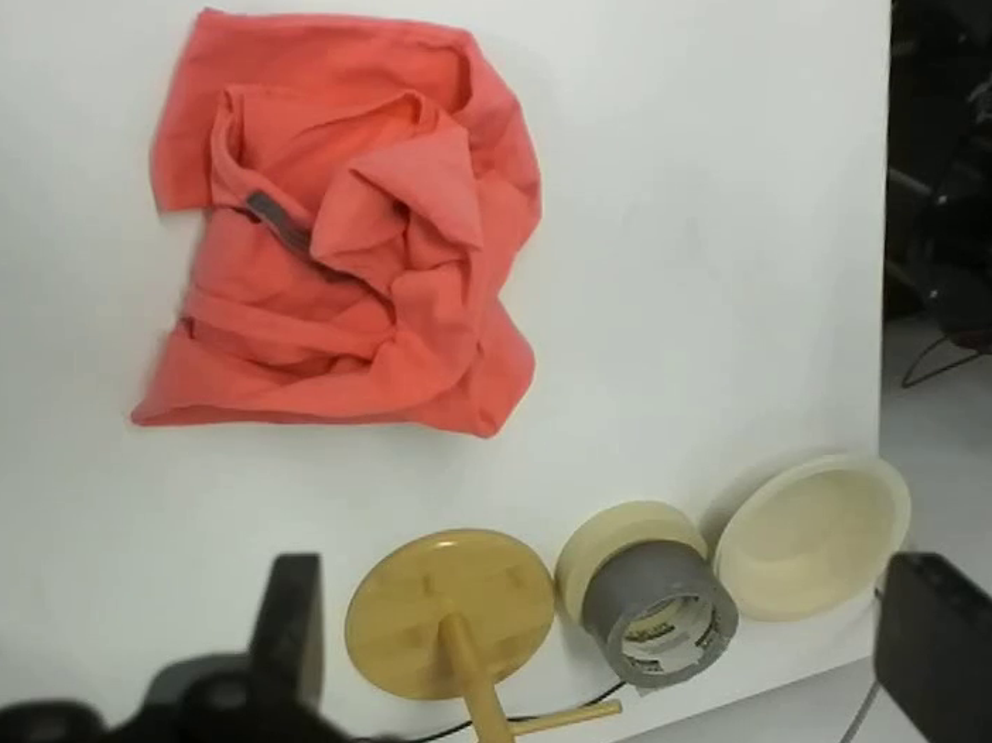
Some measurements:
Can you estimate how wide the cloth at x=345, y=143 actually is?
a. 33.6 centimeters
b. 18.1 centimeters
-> b.
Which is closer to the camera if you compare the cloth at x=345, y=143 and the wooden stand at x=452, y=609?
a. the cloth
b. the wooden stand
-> a.
